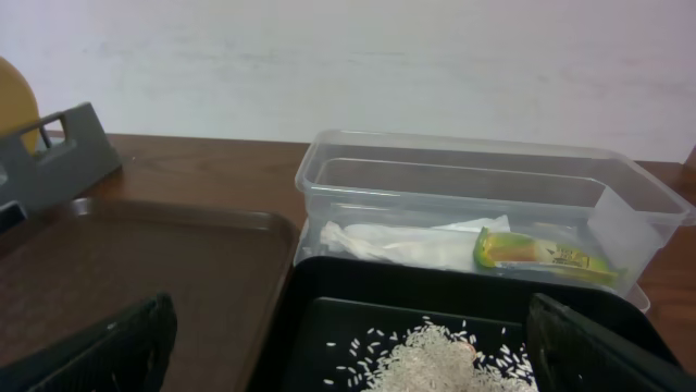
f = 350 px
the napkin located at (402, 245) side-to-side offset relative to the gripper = 6 cm right
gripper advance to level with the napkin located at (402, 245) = 23 cm
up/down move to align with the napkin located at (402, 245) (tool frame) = 12 cm down
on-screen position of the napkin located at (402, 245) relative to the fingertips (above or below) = above
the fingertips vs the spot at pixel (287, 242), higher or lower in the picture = lower
